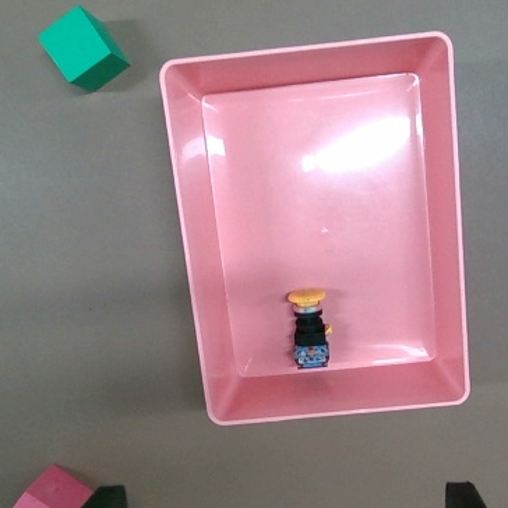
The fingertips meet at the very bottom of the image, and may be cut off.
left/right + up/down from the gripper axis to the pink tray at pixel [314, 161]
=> It's 0.6 cm right and 15.0 cm up.
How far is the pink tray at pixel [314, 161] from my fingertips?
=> 43.4 cm away.
